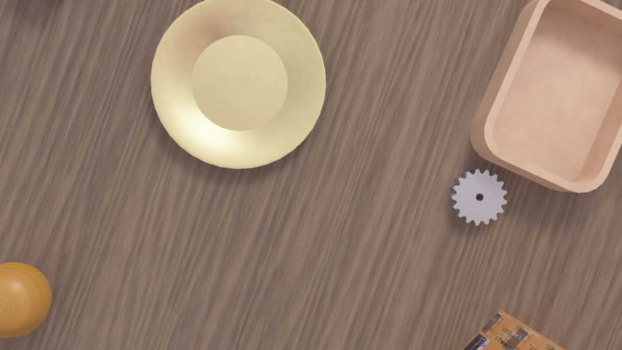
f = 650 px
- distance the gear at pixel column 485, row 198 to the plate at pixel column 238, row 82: 247 millimetres.
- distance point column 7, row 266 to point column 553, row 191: 489 millimetres.
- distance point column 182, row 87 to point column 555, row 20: 348 millimetres.
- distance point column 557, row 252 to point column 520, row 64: 179 millimetres.
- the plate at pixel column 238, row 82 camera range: 590 millimetres.
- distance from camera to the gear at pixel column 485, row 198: 595 millimetres.
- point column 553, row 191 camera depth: 614 millimetres.
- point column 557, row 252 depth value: 615 millimetres.
